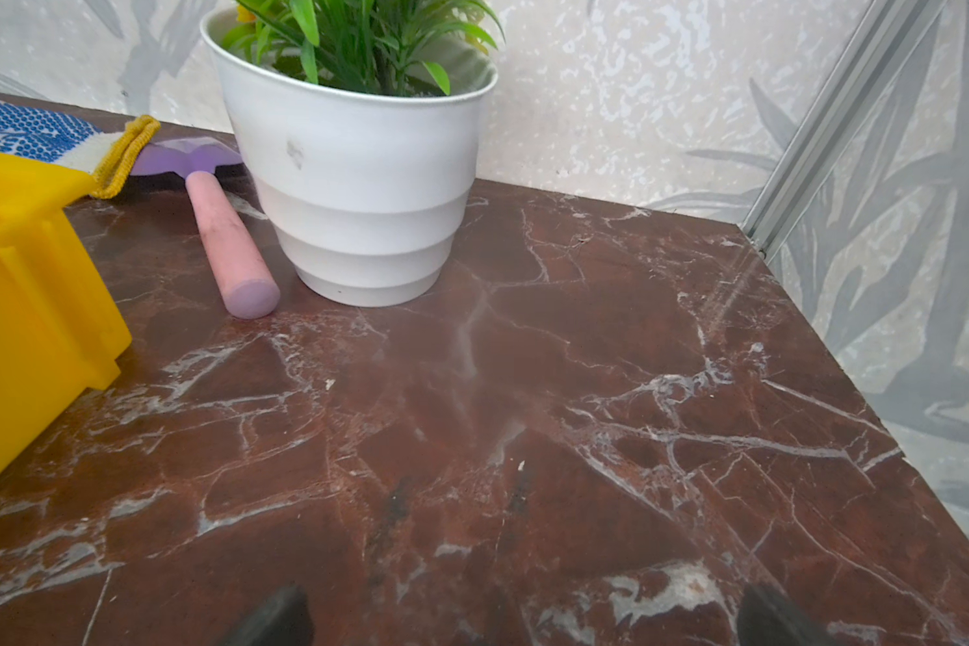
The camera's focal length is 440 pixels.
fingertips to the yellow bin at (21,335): 0.204 m
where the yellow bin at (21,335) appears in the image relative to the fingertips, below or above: above
